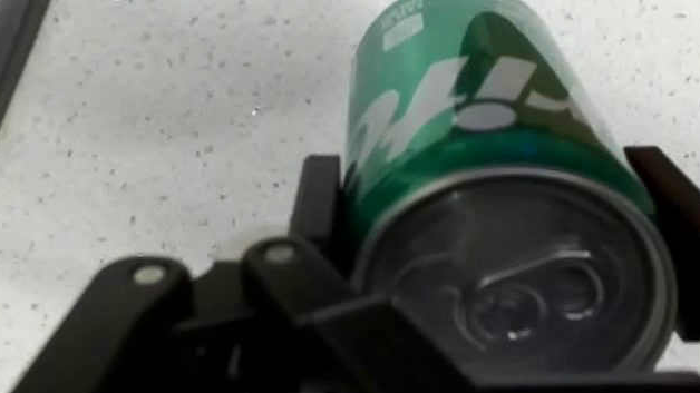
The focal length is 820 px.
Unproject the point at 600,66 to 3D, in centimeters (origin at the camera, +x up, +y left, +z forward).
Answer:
(5.5, -10.5, 34.3)

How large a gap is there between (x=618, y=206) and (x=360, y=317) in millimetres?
51

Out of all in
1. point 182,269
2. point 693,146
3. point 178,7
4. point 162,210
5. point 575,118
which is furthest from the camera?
point 693,146

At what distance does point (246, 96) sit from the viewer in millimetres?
317

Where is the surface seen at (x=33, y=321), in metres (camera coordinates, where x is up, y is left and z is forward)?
(-0.051, 0.130, 0.341)

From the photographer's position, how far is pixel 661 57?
1.136 feet

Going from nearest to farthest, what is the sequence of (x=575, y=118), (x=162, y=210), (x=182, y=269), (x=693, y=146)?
(x=182, y=269) < (x=575, y=118) < (x=162, y=210) < (x=693, y=146)

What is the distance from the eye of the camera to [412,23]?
17.9cm

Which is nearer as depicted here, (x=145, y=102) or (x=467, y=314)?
(x=467, y=314)

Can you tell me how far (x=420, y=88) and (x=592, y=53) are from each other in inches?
8.35

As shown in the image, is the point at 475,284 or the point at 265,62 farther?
the point at 265,62

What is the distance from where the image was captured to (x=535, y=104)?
141 mm

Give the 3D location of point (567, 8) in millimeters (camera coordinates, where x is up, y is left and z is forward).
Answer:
(77, -88, 329)

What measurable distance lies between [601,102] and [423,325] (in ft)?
0.791

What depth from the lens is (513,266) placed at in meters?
0.133

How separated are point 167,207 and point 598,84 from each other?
0.614 feet

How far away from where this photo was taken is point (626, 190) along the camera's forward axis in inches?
5.15

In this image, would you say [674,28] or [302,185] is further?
[674,28]

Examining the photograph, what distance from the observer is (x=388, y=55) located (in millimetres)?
174

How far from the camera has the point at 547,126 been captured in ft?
0.444

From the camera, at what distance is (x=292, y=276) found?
0.119m

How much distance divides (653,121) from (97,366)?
31.2 centimetres

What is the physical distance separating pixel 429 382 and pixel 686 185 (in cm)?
8.1
